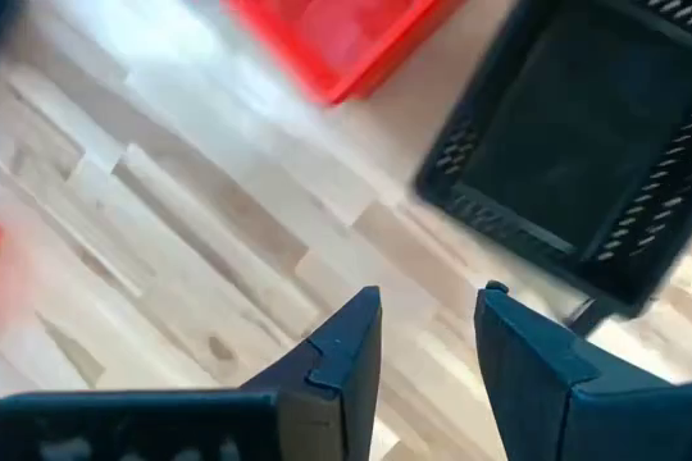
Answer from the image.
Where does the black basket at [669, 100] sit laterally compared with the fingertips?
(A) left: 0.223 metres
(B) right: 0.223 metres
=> (B)
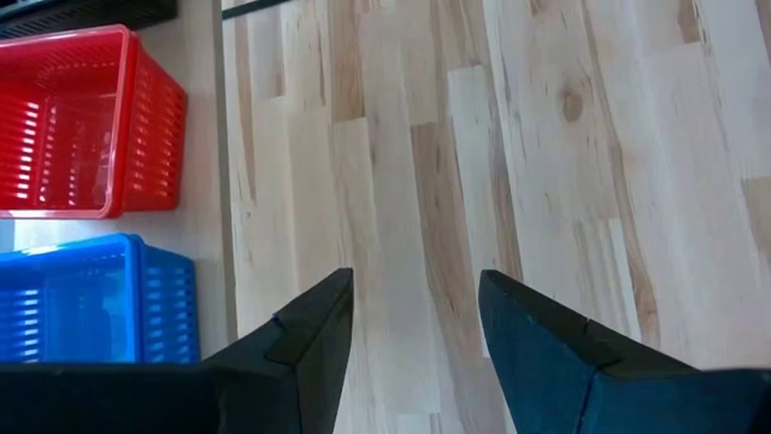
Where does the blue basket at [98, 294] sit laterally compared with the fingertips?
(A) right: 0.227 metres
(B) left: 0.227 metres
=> (B)
